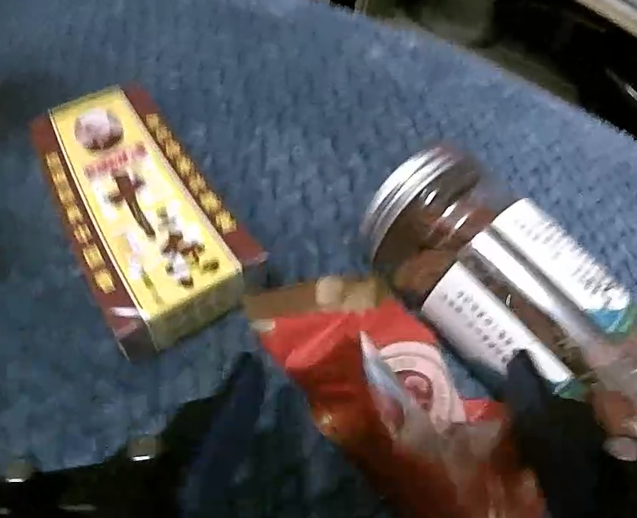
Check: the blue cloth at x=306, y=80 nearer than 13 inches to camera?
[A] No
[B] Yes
B
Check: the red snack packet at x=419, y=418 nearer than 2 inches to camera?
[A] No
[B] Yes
A
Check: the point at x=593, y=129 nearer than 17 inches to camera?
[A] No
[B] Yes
B
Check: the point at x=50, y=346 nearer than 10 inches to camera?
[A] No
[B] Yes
B
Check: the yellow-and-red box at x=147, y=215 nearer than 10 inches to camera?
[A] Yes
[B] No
A
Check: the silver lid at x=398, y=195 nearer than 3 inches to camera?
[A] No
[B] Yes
A
